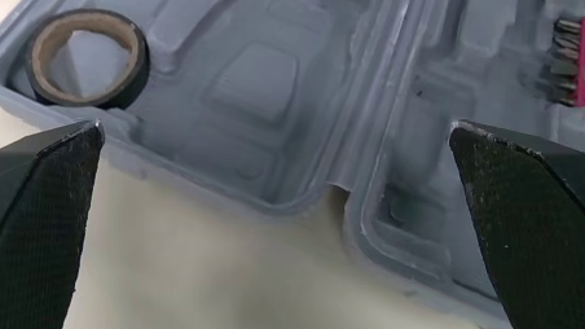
Q1. From this photo, how wide is the black tape roll? Use a full sentence.
A1. The true width of the black tape roll is 4.2 cm.

Q2. From this vantage point, how far off is the black tape roll? Use a full sentence.
A2. In camera coordinates, the black tape roll has a depth of 18.4 cm.

